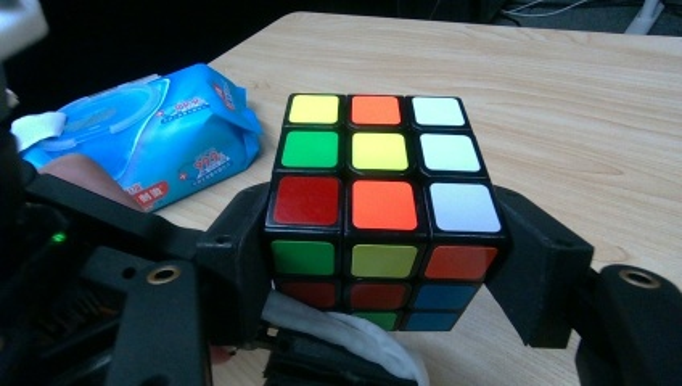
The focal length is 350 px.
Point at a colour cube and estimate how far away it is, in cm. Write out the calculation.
Location: (386, 230)
Opposite edges: (268, 209), (501, 215)
Span in pixels = √((501 - 268)² + (215 - 209)²) = 233 px
True span ≈ 4.8 cm
Distance = focal length · true span / span in pixels = 350 · 4.8 / 233 = 7.2 cm
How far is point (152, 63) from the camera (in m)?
0.661
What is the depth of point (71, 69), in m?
0.572
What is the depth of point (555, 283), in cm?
6.3
